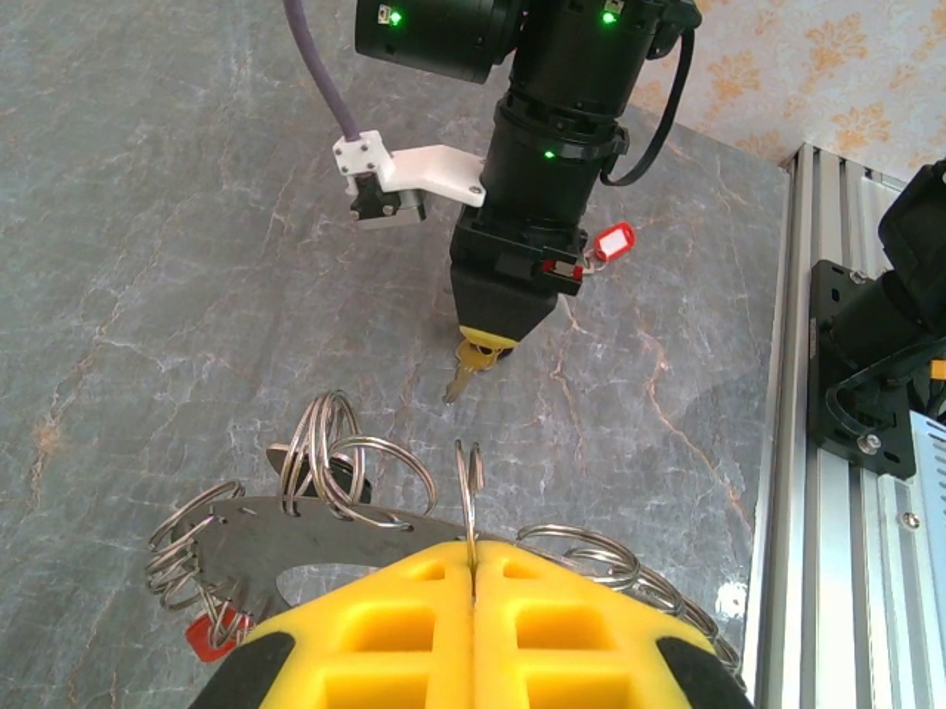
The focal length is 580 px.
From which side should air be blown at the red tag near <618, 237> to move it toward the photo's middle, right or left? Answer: Right
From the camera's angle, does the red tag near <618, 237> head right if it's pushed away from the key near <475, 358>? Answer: Yes
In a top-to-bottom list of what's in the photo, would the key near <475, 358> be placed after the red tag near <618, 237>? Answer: Yes
